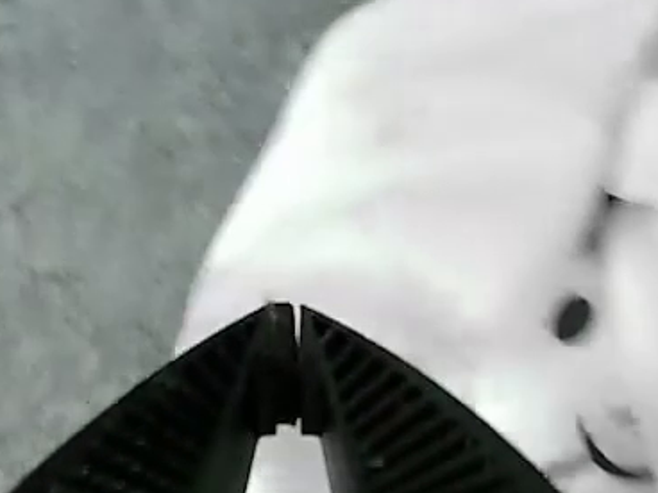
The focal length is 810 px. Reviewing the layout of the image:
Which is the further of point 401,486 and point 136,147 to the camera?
point 136,147

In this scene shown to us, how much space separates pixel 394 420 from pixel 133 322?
0.347ft

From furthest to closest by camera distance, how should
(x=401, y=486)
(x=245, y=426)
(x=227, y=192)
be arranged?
(x=227, y=192) > (x=245, y=426) > (x=401, y=486)

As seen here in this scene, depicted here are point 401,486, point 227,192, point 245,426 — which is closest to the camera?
point 401,486

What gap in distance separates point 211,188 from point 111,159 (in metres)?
0.03

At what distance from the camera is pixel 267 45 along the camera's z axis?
185 mm

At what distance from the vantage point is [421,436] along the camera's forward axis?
0.10 meters

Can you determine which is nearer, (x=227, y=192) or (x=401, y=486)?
(x=401, y=486)

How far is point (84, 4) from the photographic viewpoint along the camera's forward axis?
0.19 metres

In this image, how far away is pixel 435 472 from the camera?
9.5cm

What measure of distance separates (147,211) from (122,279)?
0.02 meters

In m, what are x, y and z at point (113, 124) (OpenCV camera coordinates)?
(-0.051, -0.029, 0.192)

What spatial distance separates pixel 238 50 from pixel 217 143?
0.073 feet

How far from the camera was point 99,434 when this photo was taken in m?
0.10

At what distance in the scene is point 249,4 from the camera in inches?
7.31

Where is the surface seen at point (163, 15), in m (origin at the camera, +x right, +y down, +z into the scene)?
(-0.039, -0.055, 0.189)

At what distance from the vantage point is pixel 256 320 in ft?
0.42

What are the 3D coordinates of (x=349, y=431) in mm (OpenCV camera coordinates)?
(3, 23, 103)

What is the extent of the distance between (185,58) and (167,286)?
0.178 feet

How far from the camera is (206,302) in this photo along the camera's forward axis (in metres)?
0.17

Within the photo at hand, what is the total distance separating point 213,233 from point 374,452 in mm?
102

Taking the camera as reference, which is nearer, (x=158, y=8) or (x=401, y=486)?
(x=401, y=486)

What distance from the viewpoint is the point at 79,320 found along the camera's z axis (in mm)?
196
